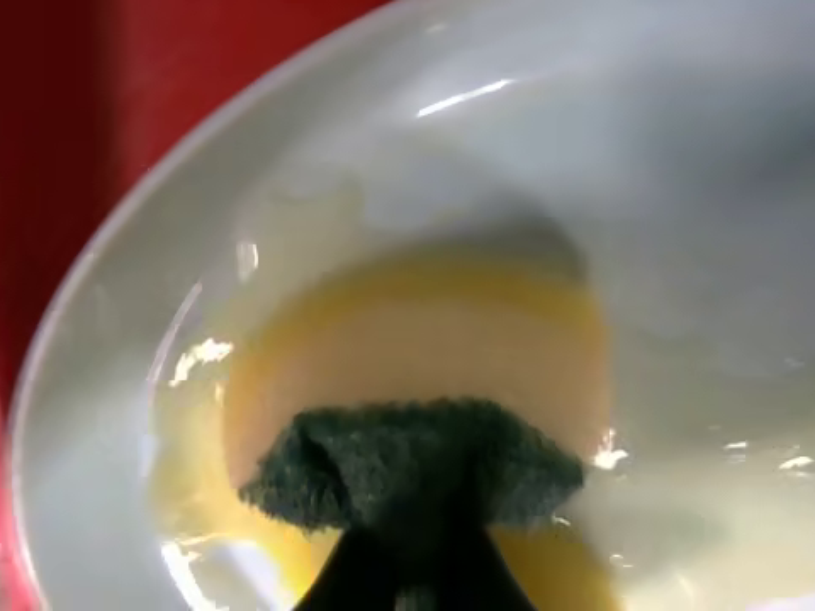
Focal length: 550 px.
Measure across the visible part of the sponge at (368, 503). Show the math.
Actual size ≈ 6.0 cm
Opposite edges: (250, 503), (561, 503)
Apparent size = 561 - 250 = 311 px
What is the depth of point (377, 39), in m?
0.07
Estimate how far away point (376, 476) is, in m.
0.09
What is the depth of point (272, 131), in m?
0.08
